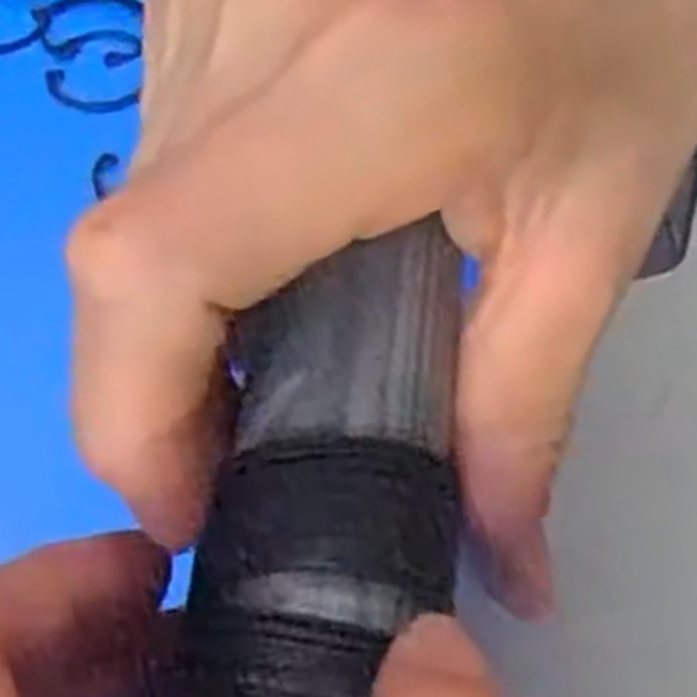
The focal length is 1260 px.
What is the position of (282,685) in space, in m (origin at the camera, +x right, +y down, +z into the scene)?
(-0.008, 0.042, 0.157)

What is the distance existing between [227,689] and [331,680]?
13 millimetres

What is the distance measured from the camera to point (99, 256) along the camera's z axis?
0.14m

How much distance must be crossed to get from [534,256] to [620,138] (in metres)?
0.02

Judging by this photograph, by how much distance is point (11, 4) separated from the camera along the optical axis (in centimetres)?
40.0

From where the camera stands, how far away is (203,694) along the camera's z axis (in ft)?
0.52

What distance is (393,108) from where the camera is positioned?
5.75 inches

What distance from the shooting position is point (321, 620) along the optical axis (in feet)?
0.52

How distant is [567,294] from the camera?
0.603ft

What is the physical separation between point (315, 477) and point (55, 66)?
250 millimetres

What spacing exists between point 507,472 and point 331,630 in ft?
0.13

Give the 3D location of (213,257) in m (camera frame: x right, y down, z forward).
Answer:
(-0.015, -0.010, 0.142)

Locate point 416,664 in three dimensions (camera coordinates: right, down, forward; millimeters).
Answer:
(8, 37, 150)

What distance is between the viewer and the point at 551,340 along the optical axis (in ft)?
0.61

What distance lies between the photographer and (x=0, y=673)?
5.22 inches

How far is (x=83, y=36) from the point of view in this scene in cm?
39.2

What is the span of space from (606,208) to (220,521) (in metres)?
0.07
